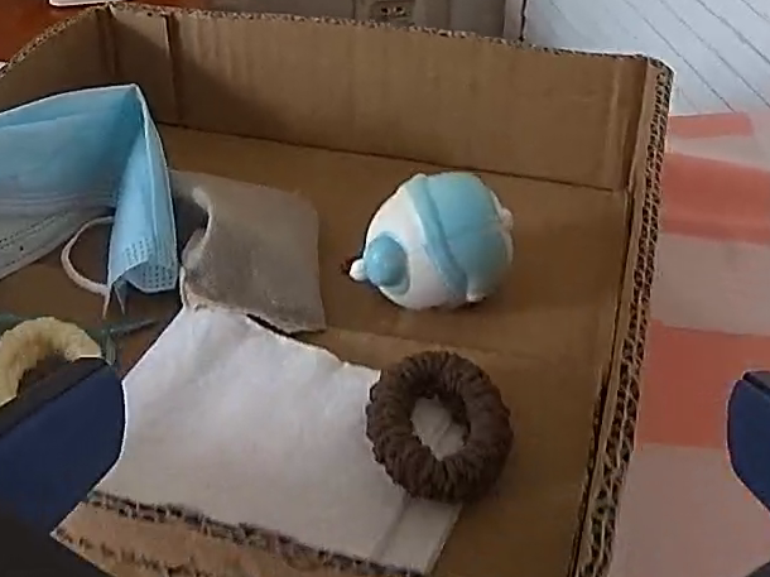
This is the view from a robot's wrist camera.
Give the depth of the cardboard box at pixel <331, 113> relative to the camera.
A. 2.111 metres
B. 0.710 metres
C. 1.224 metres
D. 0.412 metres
D.
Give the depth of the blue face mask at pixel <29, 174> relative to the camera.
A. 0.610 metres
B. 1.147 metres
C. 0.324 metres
C.
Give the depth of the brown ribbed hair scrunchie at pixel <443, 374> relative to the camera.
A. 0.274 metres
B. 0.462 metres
A.
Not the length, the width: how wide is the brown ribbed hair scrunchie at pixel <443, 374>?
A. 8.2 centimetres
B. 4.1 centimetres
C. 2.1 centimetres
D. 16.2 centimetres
B.
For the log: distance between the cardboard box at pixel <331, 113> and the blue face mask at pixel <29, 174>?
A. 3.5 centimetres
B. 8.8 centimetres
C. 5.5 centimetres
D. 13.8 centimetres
D.
